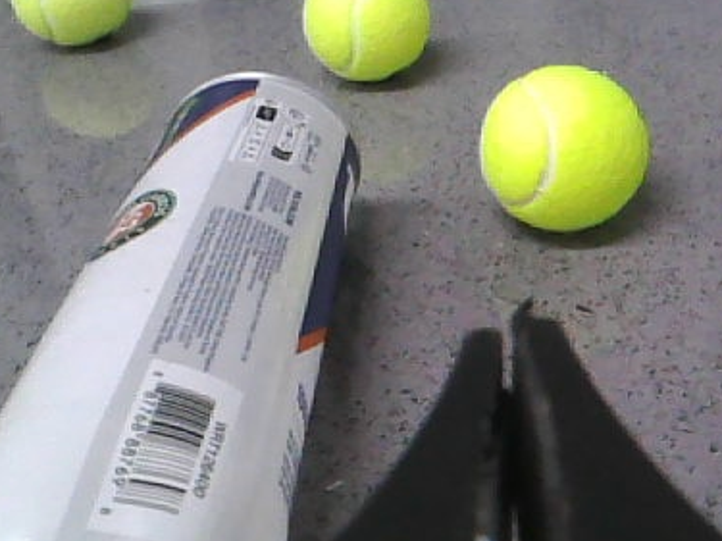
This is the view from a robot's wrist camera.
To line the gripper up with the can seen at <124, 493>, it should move 3.1 inches to the left and 2.6 inches down.
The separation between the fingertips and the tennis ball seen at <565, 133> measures 9.4 inches.
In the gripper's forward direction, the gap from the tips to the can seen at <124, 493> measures 2.3 inches.
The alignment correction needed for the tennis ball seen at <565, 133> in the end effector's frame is 0.8 inches to the right and 2.1 inches down.
